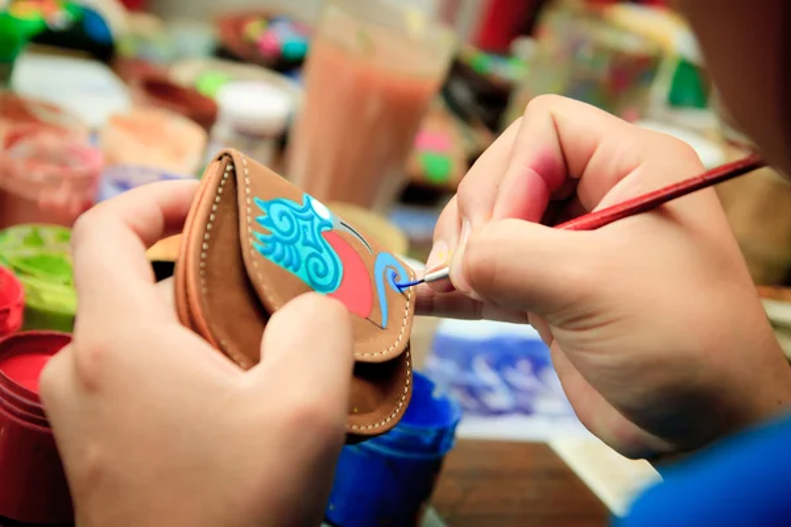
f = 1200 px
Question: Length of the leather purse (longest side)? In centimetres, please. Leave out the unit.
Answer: 10.2

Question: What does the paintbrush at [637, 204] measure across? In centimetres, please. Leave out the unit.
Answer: 0.5

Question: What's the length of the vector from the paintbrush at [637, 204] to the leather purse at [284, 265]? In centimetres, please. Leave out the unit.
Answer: 13.3

